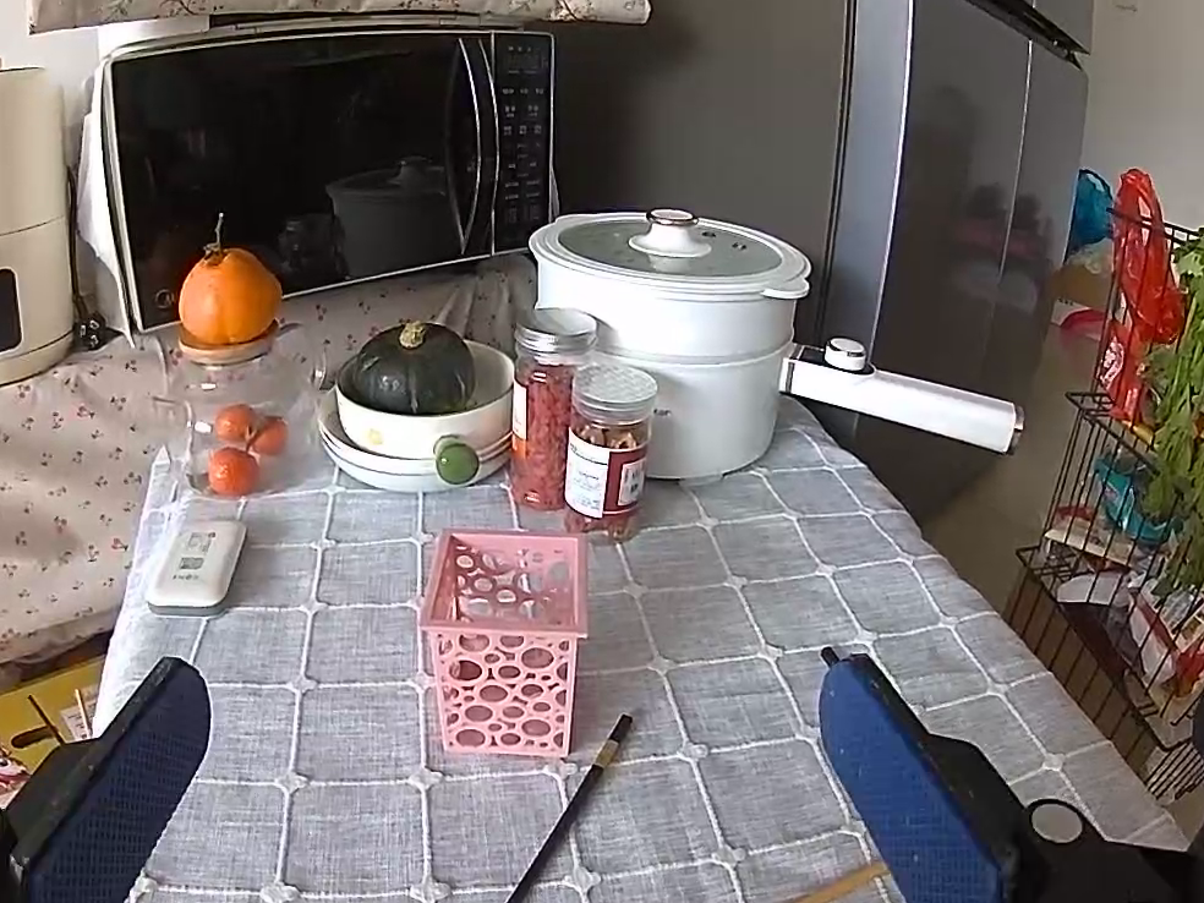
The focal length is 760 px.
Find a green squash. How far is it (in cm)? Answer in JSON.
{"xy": [412, 367], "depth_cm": 59.0}
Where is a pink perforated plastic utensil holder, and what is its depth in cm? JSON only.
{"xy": [515, 682], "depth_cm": 35.5}
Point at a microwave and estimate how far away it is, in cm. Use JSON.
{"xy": [345, 151], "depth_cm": 64.3}
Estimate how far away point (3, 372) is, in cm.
57.6
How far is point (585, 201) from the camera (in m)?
1.01
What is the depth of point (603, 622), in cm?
48.3
